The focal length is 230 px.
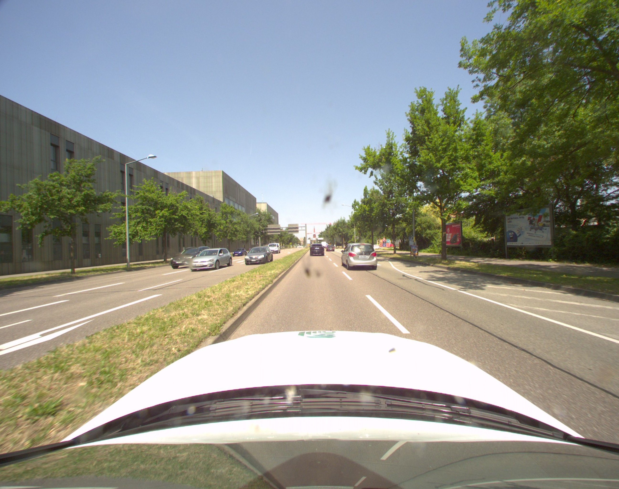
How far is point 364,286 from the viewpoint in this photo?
8091 millimetres

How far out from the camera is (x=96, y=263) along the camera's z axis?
2525 cm

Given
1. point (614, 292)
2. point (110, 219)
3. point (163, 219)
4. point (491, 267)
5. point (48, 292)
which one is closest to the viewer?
point (614, 292)

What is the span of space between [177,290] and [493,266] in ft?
49.4

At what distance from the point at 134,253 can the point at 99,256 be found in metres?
4.96

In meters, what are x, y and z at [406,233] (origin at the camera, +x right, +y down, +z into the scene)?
(17.03, -1.75, 42.78)

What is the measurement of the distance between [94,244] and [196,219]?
37.9 ft

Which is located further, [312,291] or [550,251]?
[550,251]

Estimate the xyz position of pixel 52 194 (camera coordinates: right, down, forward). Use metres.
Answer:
(-18.28, -3.34, 16.22)

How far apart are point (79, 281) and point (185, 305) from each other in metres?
13.8

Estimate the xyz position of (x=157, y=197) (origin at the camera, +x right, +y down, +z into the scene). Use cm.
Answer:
(-1700, -495, 2526)

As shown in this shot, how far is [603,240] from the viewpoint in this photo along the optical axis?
11.4 m

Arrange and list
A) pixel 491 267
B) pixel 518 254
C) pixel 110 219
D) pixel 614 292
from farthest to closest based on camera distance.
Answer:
pixel 110 219 → pixel 518 254 → pixel 491 267 → pixel 614 292

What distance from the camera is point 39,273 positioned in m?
18.6

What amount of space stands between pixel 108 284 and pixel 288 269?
8709 mm

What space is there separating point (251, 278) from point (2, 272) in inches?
897

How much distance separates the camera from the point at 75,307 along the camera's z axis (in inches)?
246

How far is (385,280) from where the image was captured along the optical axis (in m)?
9.50

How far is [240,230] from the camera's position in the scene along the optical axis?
5804 cm

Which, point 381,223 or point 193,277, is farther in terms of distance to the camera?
point 381,223

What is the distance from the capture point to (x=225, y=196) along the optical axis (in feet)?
207

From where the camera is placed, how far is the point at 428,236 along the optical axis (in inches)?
1299

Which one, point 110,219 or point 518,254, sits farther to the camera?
point 110,219
